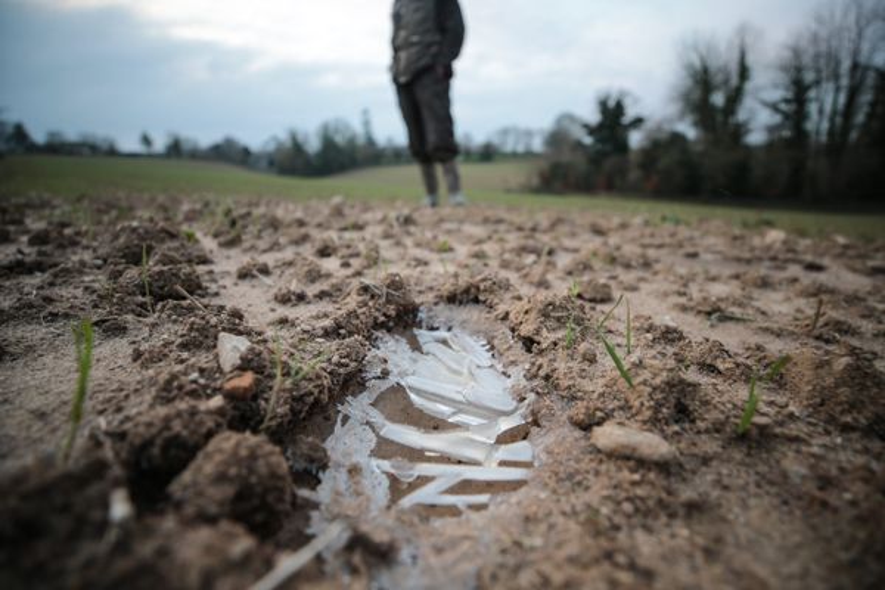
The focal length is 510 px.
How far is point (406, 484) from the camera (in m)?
0.362
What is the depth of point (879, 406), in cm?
39.0
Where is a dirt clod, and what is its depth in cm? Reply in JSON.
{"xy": [236, 483], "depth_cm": 29.8}
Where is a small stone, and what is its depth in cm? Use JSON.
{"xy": [632, 443], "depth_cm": 35.2}
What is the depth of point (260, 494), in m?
0.306
